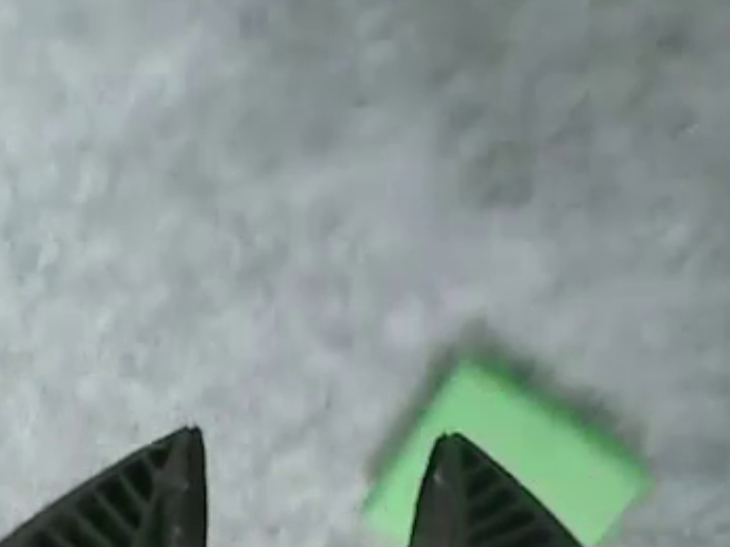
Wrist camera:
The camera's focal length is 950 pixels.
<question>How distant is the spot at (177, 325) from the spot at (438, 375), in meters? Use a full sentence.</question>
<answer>Measured in 3D, the distance from the spot at (438, 375) to the spot at (177, 325) is 0.051 meters.</answer>
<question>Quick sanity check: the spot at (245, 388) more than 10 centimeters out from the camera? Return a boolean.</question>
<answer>True</answer>
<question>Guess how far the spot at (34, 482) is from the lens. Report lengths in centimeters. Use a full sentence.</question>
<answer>The distance from the camera to the spot at (34, 482) is 19.3 centimeters.</answer>
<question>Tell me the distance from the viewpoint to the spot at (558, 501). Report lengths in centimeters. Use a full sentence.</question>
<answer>From the lens, the spot at (558, 501) is about 16.4 centimeters away.</answer>
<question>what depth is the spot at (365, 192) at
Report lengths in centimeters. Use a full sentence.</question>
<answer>The z-distance from the camera to the spot at (365, 192) is 17.1 centimeters.</answer>
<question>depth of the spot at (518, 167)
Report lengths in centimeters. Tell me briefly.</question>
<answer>The spot at (518, 167) sits 16.6 centimeters from the camera.</answer>
